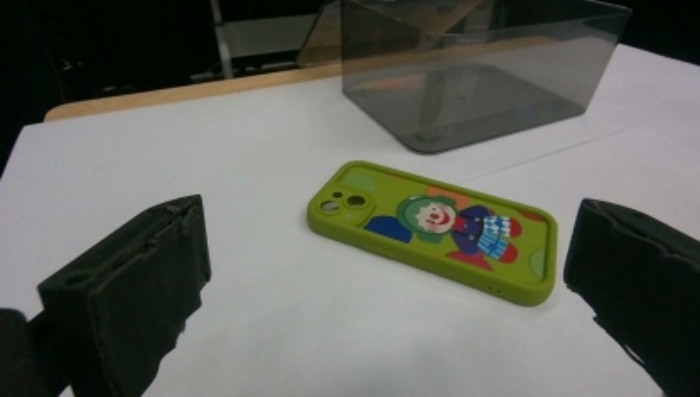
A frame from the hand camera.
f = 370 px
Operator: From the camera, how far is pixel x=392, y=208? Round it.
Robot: about 0.24m
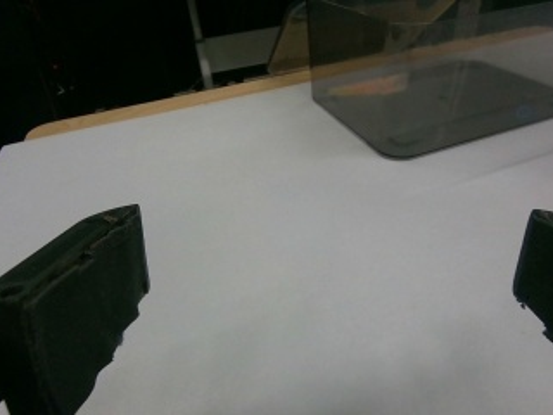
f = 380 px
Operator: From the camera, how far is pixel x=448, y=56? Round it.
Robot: about 0.24m
